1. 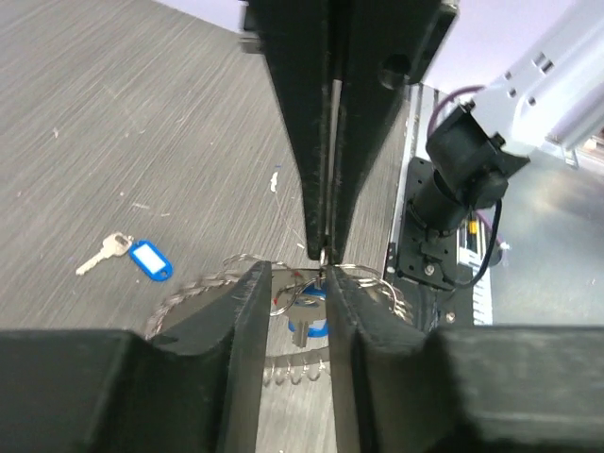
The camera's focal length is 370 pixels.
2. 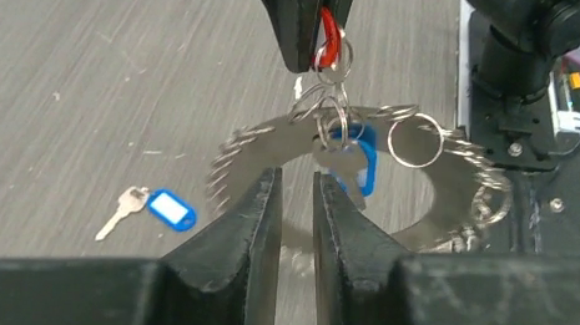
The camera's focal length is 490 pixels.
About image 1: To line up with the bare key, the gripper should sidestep left.
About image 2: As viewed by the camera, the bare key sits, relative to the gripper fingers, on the left.
